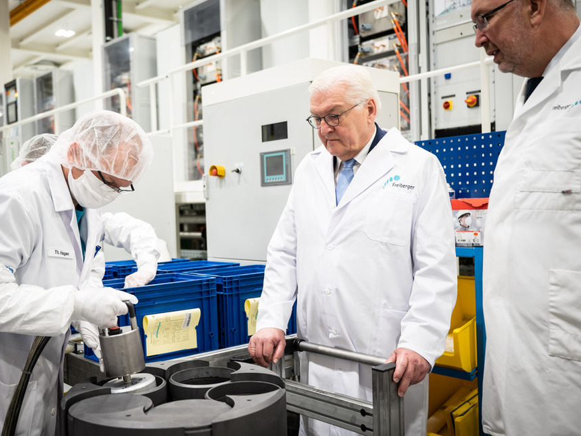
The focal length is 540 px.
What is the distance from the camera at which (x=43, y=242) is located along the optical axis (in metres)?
1.44

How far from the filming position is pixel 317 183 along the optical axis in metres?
1.70

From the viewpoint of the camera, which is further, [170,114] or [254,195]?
[170,114]

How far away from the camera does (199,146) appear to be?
579cm

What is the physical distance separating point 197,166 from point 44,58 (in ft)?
22.6

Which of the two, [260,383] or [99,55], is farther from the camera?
[99,55]

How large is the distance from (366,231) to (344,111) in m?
0.36

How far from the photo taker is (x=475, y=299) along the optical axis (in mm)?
2069

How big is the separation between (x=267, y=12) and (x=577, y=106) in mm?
5469

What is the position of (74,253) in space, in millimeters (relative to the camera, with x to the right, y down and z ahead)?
(-616, 101, 1522)

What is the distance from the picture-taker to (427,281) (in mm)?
1426

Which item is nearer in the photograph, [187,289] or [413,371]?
[413,371]

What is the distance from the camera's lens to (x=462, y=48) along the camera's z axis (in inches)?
176

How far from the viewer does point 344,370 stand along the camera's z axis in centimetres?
155

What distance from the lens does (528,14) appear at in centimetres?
128

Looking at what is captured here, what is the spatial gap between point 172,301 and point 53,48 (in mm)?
9878

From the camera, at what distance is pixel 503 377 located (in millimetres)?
1324

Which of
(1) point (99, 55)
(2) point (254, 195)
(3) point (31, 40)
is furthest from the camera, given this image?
(3) point (31, 40)

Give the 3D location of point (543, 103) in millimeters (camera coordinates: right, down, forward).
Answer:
(609, -277, 1308)

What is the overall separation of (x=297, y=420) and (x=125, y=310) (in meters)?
1.01

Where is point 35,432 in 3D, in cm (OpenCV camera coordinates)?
(-70, 59, 146)

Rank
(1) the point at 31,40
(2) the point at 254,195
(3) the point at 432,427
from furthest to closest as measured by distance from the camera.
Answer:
(1) the point at 31,40
(2) the point at 254,195
(3) the point at 432,427

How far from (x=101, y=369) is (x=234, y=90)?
1.80 metres
